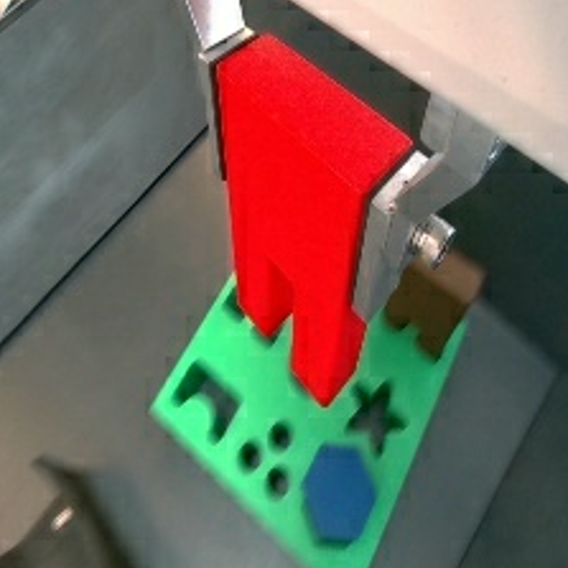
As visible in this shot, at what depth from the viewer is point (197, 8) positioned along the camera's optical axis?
130 millimetres

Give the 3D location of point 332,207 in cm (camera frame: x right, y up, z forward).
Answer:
(1.4, 1.7, 11.7)

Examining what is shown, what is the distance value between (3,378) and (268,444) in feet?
1.104

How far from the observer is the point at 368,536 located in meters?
0.340

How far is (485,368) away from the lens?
0.433 metres

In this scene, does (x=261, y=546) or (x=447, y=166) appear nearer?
(x=447, y=166)

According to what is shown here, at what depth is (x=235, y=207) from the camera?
0.161 m

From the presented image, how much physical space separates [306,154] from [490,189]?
0.332 meters

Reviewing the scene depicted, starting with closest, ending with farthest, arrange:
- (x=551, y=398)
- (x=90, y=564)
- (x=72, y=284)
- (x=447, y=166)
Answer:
(x=447, y=166)
(x=90, y=564)
(x=551, y=398)
(x=72, y=284)

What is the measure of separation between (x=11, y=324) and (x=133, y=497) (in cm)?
23.0

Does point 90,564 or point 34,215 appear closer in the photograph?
point 90,564

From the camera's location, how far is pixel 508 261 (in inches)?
15.93

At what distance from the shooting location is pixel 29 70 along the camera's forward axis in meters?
0.474

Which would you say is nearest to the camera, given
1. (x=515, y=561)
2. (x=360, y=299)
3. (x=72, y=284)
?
(x=360, y=299)

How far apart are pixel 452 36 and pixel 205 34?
89mm

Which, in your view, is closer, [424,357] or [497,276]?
[424,357]

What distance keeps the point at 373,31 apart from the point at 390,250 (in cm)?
4.6

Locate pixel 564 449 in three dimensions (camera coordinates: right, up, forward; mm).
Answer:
(265, -117, 372)

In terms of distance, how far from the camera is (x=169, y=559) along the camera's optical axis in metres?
0.389

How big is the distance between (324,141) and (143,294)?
0.423 metres

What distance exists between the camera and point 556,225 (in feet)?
1.135

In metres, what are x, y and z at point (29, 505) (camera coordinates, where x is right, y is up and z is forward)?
(-0.273, -0.178, 0.415)

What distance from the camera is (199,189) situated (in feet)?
1.780
